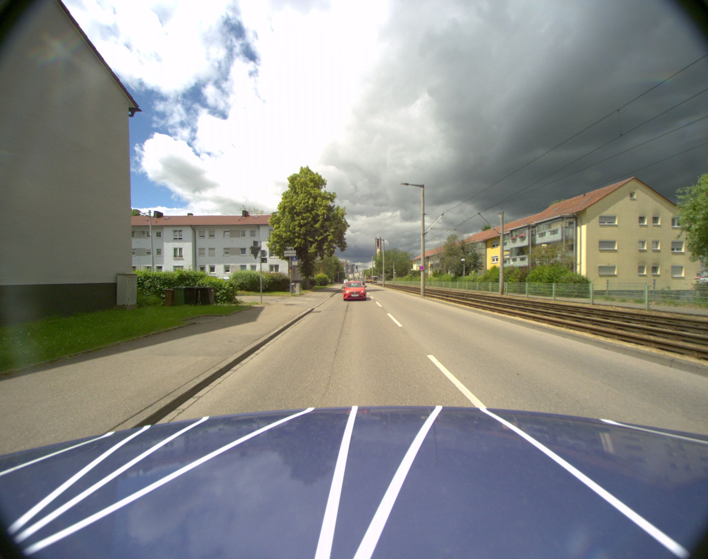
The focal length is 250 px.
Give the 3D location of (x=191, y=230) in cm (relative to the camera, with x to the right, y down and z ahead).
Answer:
(-2381, -753, 3615)

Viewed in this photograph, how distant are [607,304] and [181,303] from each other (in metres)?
22.8

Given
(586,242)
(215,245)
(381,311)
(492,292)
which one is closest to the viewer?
(381,311)

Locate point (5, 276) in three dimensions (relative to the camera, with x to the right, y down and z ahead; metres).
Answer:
(-10.16, -0.17, 7.21)

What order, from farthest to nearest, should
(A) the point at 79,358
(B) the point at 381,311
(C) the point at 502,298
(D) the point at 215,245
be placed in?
(D) the point at 215,245 > (C) the point at 502,298 > (B) the point at 381,311 > (A) the point at 79,358

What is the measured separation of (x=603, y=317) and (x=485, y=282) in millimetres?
19357

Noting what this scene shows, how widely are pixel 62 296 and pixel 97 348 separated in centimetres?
568

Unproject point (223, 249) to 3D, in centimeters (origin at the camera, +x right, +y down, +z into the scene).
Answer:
(-1949, -489, 3673)

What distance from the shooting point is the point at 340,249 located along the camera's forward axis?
34.9 m

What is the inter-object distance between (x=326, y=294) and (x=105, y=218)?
18277 millimetres

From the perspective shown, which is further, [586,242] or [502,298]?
[586,242]

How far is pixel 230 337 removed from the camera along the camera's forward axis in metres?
7.09

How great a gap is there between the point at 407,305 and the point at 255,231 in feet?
96.5

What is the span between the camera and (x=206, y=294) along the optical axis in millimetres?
12172

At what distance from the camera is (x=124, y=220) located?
10.9m

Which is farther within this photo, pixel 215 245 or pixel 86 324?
pixel 215 245

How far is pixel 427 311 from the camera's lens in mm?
12450

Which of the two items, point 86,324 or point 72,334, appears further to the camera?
point 86,324

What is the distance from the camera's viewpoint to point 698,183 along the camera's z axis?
12.2 meters

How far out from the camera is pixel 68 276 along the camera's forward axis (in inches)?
346

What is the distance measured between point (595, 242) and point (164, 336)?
36.0m

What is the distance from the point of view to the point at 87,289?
9389mm

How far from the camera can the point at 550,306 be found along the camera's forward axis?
14.4 meters
